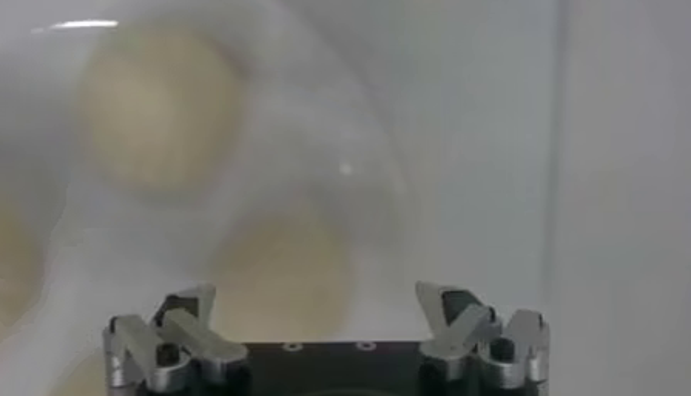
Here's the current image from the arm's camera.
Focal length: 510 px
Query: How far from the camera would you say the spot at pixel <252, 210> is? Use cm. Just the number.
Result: 28.0
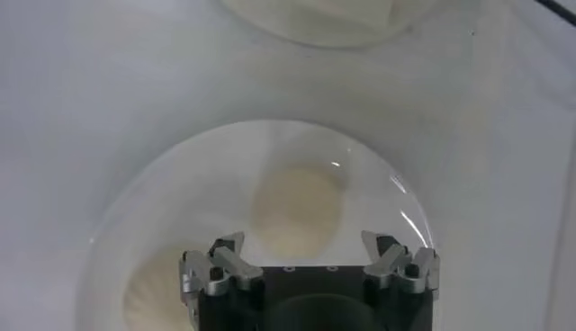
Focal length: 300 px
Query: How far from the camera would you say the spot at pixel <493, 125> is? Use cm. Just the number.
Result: 31.1
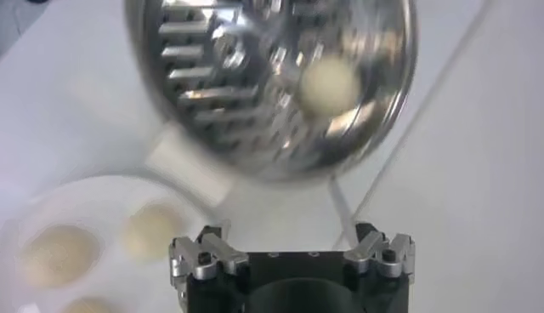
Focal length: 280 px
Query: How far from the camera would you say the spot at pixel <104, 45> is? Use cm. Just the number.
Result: 39.1
